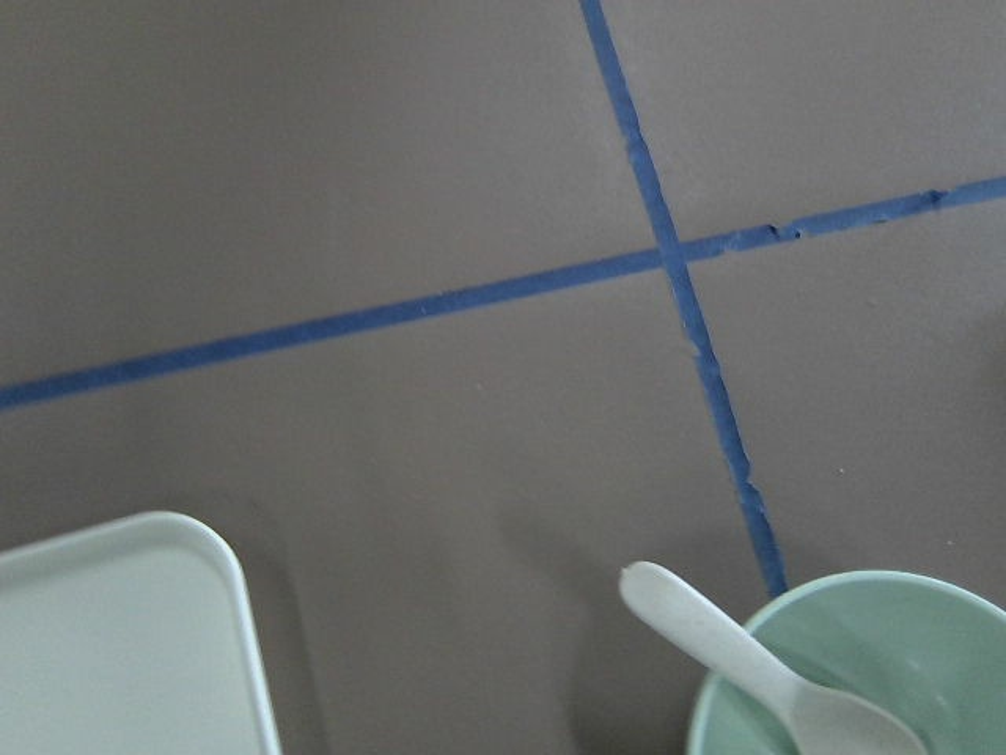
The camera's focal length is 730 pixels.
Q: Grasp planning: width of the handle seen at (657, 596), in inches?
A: 0.7 inches
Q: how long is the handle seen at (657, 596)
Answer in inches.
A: 3.0 inches
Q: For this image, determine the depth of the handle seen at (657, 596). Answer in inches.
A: 9.7 inches
